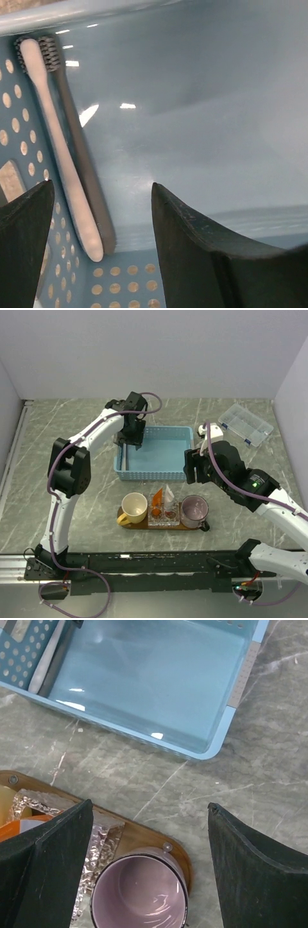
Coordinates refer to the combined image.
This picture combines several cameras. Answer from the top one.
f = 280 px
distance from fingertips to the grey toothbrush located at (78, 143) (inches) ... 2.2
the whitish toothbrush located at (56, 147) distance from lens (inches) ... 7.2
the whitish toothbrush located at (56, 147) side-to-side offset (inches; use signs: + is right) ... -1.2
